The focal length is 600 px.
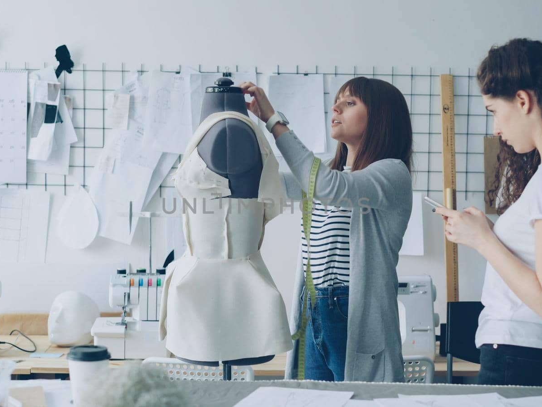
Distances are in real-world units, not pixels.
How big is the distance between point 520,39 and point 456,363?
1.57m

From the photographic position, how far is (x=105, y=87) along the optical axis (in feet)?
9.24

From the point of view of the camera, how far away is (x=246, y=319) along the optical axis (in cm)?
148

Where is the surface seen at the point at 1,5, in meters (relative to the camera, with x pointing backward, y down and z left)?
(-2.75, -0.91, 1.24)

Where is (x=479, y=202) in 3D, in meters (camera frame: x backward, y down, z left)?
(-2.91, -0.01, -1.01)

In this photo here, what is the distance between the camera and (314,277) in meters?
1.71

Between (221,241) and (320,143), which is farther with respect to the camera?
(320,143)

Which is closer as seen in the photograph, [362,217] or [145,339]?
[362,217]

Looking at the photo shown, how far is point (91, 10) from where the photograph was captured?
278 cm

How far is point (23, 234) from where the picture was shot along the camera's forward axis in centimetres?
280

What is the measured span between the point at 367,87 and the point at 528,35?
1.57 m

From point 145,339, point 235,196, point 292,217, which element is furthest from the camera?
point 292,217

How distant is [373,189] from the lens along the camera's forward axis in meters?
1.58

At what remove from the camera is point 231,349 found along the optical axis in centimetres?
146

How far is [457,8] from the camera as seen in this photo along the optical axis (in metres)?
2.89

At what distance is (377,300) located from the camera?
1.65 meters

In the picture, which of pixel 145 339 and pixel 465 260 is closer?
pixel 145 339

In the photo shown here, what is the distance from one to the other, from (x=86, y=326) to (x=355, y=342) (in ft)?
4.53

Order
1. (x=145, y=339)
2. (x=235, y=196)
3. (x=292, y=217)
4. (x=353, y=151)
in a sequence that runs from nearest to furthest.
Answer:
(x=235, y=196) → (x=353, y=151) → (x=145, y=339) → (x=292, y=217)

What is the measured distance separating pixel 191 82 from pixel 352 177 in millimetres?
1468

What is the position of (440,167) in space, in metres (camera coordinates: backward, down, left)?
(-2.91, -0.18, -0.82)

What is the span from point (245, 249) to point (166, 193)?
142 cm

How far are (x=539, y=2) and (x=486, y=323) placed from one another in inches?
85.8
